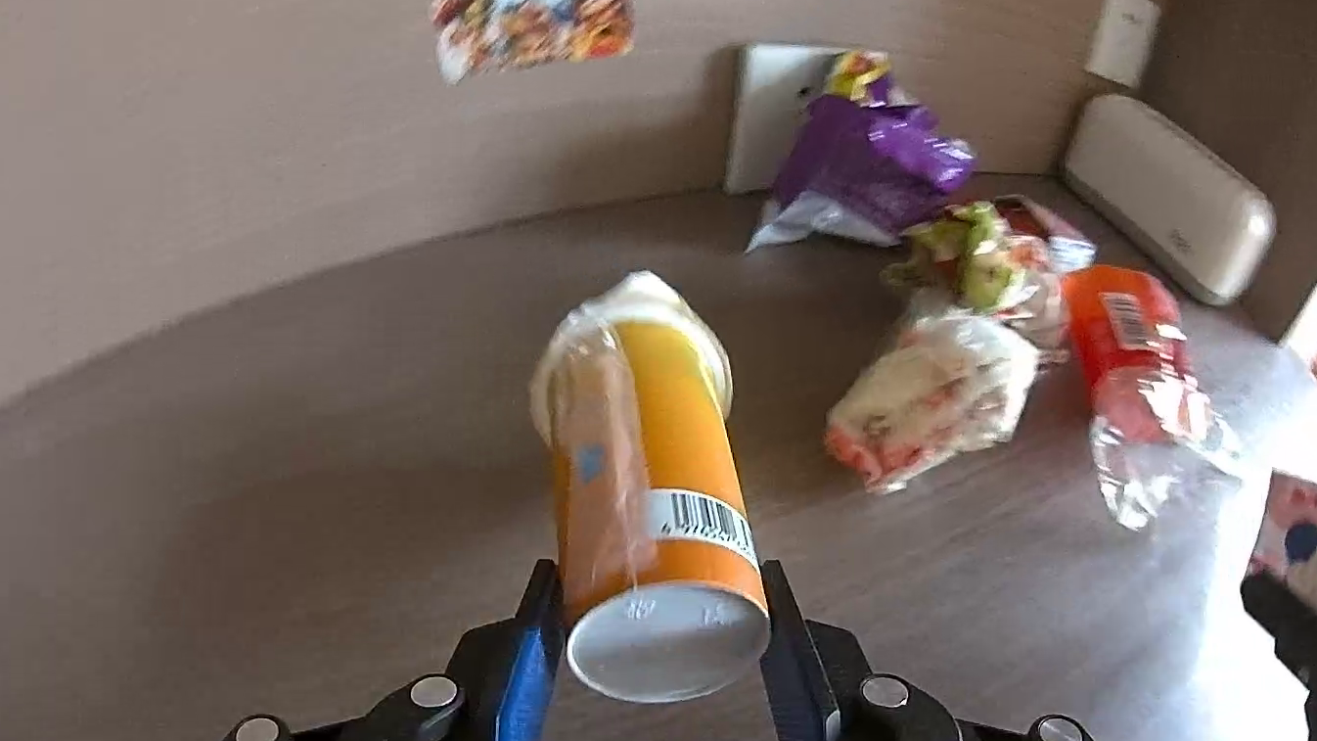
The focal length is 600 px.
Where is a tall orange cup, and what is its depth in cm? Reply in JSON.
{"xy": [631, 389], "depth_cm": 12.7}
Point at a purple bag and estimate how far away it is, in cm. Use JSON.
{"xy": [865, 172], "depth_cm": 23.4}
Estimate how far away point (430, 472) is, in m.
0.187
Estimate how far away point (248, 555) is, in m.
0.163
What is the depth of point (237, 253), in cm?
22.8
